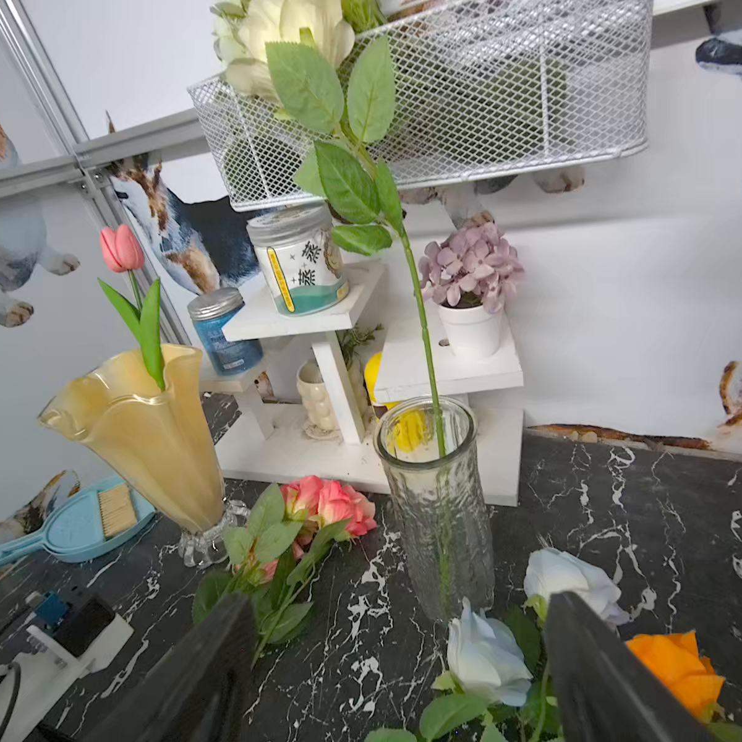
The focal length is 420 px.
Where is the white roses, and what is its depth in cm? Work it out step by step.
Pixel: (487, 656)
Edges: (449, 634), (530, 686)
Size in pixels = √((530 - 449)² + (686 - 634)²) = 96 px
Physical size ≈ 6.9 cm
Distance = focal length · physical size / size in pixels = 420 · 6.9 / 96 = 30.2 cm
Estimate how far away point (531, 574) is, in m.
0.364
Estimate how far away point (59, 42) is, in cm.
60.0
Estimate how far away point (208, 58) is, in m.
0.522
